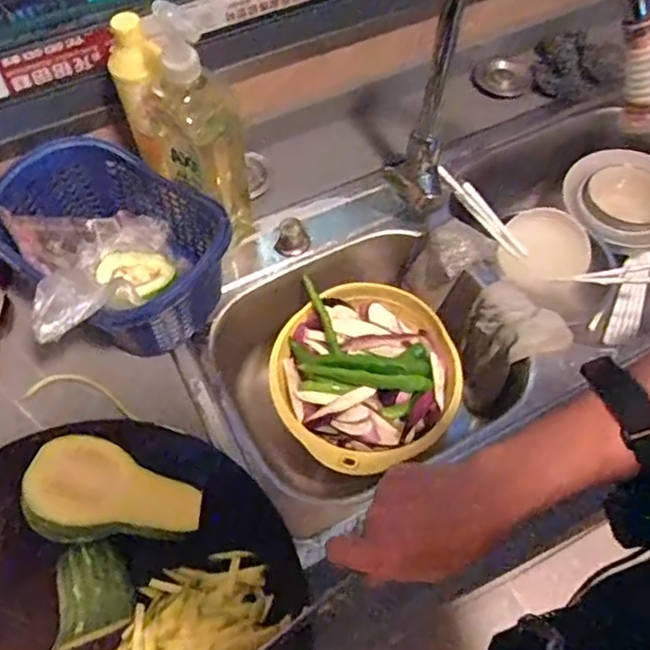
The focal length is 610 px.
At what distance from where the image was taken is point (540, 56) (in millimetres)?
832

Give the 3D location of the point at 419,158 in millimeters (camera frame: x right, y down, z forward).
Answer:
(117, -206, 753)

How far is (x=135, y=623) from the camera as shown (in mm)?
474

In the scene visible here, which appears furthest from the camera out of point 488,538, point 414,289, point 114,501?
point 414,289

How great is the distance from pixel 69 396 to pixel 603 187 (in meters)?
0.77

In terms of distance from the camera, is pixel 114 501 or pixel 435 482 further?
pixel 114 501

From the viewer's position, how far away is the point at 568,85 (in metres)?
0.82

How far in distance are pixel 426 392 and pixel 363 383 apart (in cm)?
7.6

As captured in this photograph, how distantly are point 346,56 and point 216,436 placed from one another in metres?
0.49

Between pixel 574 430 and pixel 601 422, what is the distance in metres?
0.02

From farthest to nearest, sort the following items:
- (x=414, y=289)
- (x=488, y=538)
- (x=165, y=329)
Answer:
(x=414, y=289), (x=165, y=329), (x=488, y=538)

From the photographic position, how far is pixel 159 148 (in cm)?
65.6

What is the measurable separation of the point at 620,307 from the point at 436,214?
0.996 ft

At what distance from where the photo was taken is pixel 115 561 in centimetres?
50.8

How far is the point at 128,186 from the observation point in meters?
0.71

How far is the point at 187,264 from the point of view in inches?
28.15

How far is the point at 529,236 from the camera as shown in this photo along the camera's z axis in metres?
0.83

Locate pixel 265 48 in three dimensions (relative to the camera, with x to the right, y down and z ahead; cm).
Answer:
(-7.1, -33.2, 72.3)

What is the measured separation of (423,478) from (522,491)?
0.07 m

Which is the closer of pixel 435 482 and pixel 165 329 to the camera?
pixel 435 482

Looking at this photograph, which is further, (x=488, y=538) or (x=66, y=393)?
(x=66, y=393)

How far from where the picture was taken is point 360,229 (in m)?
0.76

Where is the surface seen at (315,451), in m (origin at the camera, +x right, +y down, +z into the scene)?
(-0.011, 0.138, 0.678)
